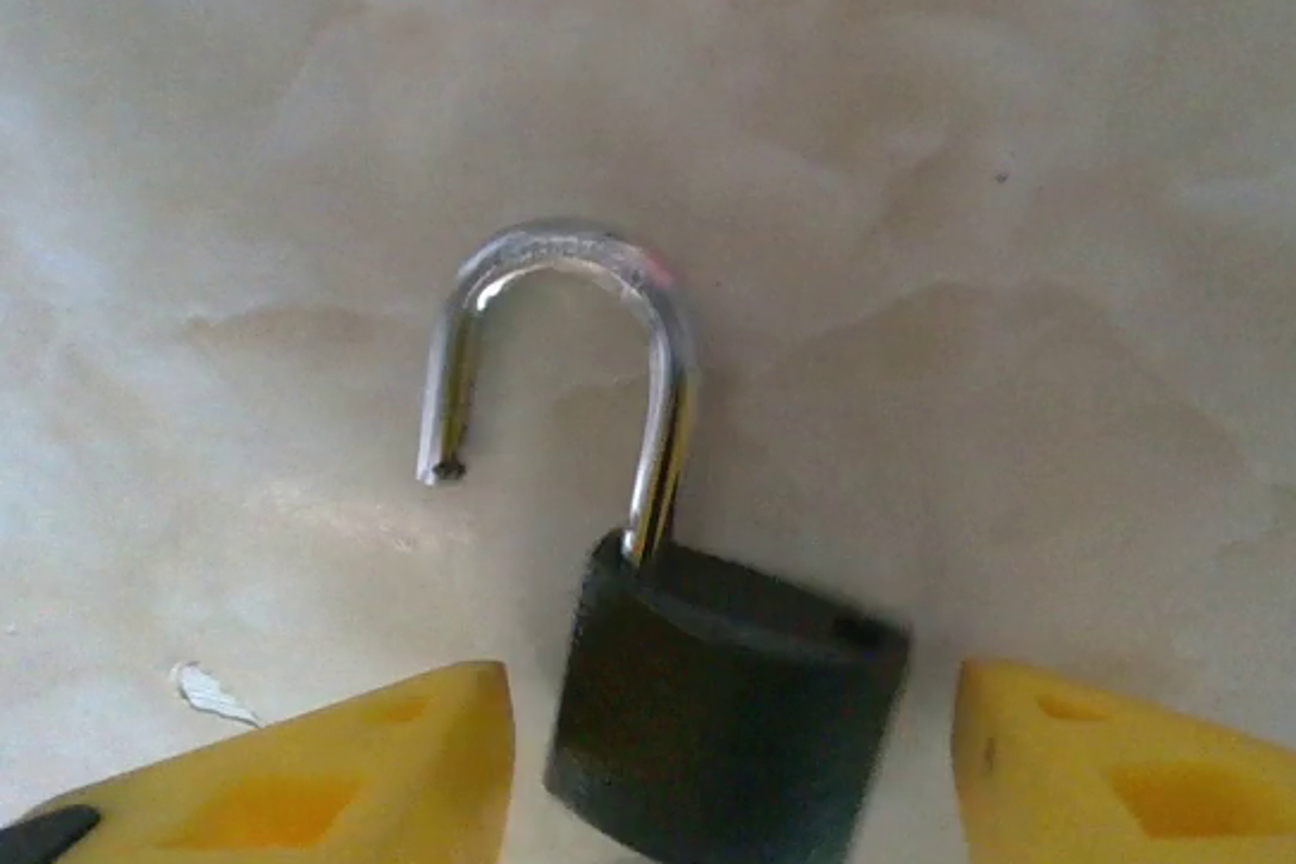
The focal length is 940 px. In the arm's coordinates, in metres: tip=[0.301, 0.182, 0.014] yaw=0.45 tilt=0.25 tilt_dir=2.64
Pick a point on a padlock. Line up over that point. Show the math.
Padlock: at (721, 710)
Going straight down, the gripper lands at: (732, 710)
Error right in the picture ≈ 0.000 m
Error up in the picture ≈ 0.004 m
Picture right, in the arm's axes = (cos(yaw), sin(yaw)) = (cos(0.45), sin(0.45)) = (0.900, 0.435)
Picture up, in the arm's axes = (-sin(yaw), cos(yaw)) = (-0.435, 0.900)
Move = error right × picture right + error up × picture up = 0.000 × (0.900, 0.435) + 0.004 × (-0.435, 0.900) = (-0.002, 0.004) m
Goal = tip + move = (0.301, 0.182) + (-0.002, 0.004) = (0.299, 0.186) m
Length of the move = √((-0.002)² + 0.004²) = 0.004 m
Lined up already (within 0.02 m)? 0.004 < 0.02, so yes
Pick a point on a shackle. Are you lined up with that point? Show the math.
Shackle: at (564, 247)
Going straight down, the gripper lands at: (732, 710)
Error right in the picture ≈ -0.017 m
Error up in the picture ≈ 0.046 m
Picture right, in the arm's axes = (cos(yaw), sin(yaw)) = (cos(0.45), sin(0.45)) = (0.900, 0.435)
Picture up, in the arm's axes = (-sin(yaw), cos(yaw)) = (-0.435, 0.900)
Move = error right × picture right + error up × picture up = -0.017 × (0.900, 0.435) + 0.046 × (-0.435, 0.900) = (-0.035, 0.034) m
Goal = tip + move = (0.301, 0.182) + (-0.035, 0.034) = (0.266, 0.216) m
Length of the move = √((-0.035)² + 0.034²) = 0.049 m
Lined up (within 0.02 m)? 0.049 ≥ 0.02, so no
